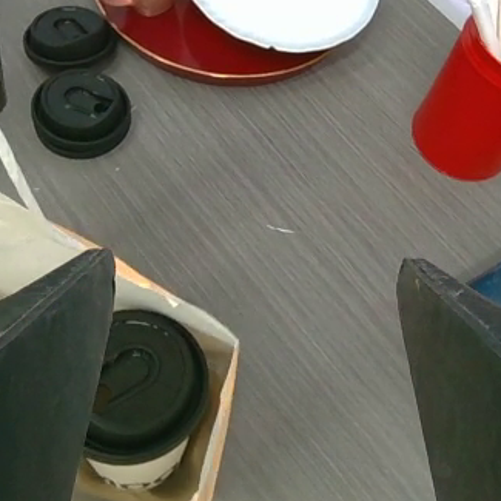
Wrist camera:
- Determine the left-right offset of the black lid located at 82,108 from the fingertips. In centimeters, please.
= 16.4 left
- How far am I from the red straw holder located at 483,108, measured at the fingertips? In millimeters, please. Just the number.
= 416
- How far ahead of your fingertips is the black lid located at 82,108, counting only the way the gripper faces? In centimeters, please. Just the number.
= 33.2
